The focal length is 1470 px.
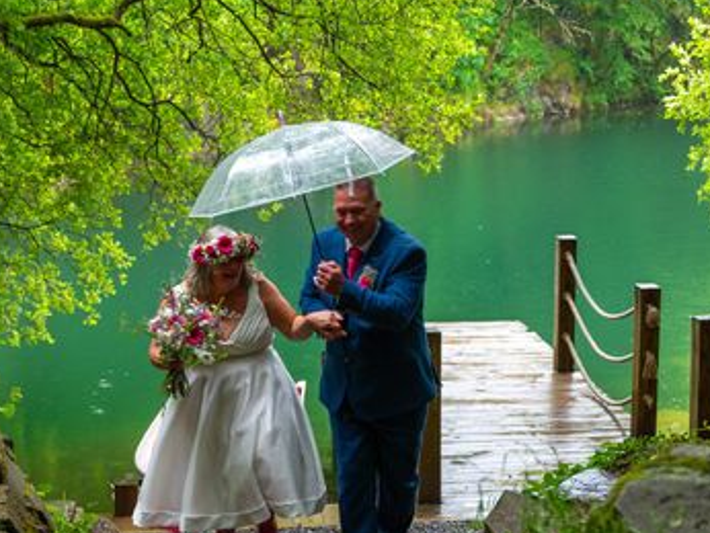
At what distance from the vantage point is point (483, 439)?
11192 millimetres

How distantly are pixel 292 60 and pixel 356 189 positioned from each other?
25.4 feet

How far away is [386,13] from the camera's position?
1220 centimetres

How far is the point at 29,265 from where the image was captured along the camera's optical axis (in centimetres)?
1417

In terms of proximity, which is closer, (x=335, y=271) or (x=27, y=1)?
(x=335, y=271)

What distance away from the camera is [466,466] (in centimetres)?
1057

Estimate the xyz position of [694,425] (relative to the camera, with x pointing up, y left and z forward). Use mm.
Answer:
(-908, -1934, 8552)

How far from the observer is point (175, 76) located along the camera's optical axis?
519 inches

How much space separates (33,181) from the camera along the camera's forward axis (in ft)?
44.2

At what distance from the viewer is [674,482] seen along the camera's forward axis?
342 centimetres

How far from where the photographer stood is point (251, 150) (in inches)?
256

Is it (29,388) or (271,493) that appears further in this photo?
(29,388)

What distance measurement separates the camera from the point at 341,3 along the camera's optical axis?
11790mm

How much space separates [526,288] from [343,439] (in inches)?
833

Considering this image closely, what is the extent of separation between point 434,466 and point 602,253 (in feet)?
66.1

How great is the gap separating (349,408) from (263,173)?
1.08 m

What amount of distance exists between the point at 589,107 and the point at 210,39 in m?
38.8

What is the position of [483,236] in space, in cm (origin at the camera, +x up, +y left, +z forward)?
(64, -274, 3178)

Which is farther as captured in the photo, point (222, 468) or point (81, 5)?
point (81, 5)

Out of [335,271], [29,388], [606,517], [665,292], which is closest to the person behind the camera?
[606,517]

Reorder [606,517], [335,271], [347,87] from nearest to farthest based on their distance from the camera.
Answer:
[606,517]
[335,271]
[347,87]

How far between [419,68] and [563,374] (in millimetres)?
3008

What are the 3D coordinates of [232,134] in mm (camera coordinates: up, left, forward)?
(1249, 1152, 13861)
